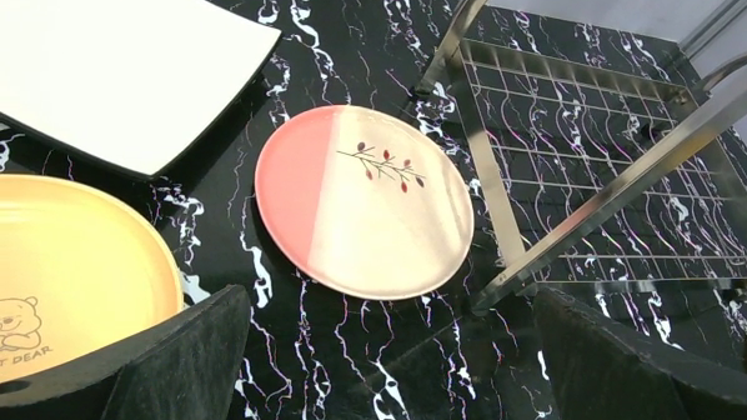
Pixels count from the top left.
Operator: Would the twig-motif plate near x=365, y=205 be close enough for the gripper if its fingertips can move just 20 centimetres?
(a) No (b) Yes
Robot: (a) No
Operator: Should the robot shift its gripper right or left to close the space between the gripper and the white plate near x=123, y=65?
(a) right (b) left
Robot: (b) left
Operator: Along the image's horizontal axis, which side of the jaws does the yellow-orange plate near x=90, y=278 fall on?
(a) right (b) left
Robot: (b) left
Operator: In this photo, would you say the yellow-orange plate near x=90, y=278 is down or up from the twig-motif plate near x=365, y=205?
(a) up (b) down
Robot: (b) down
